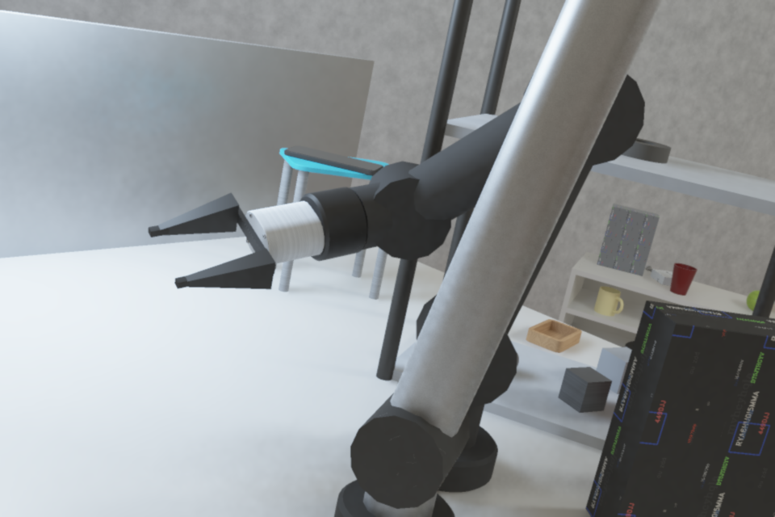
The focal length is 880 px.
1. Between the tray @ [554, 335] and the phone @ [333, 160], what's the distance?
Roughly 449 mm
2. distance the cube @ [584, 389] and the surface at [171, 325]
Roughly 538 mm
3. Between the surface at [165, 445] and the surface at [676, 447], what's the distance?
Roughly 491 mm
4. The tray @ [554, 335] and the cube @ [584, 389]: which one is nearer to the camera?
The cube
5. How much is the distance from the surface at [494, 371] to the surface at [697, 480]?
Roughly 218 mm
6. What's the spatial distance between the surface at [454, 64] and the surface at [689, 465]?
Roughly 501 mm
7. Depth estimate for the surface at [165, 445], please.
Roughly 861 mm
